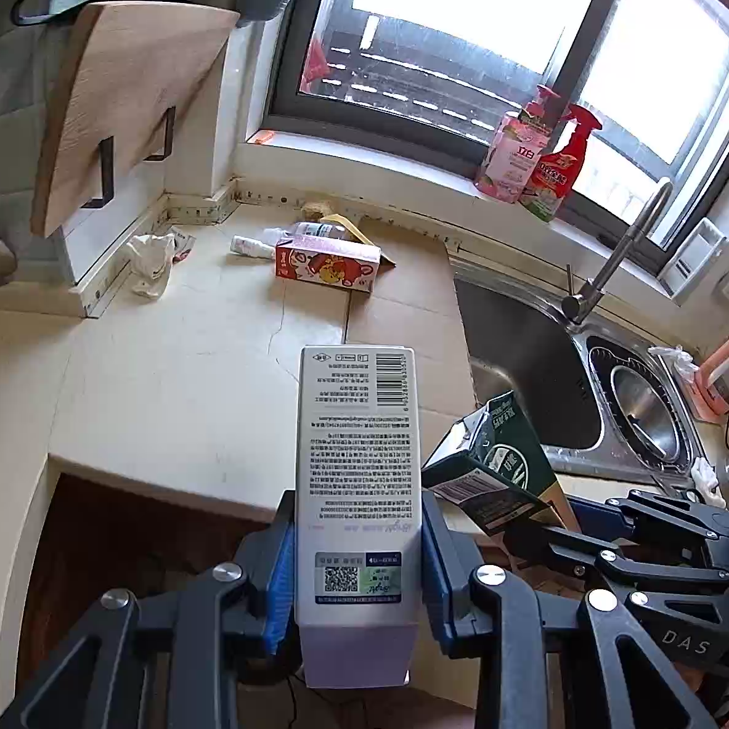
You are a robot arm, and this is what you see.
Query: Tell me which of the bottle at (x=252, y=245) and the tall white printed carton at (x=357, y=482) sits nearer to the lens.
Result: the tall white printed carton
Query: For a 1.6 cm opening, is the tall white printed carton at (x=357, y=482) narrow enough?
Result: no
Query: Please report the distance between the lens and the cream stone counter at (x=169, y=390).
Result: 35.7 cm
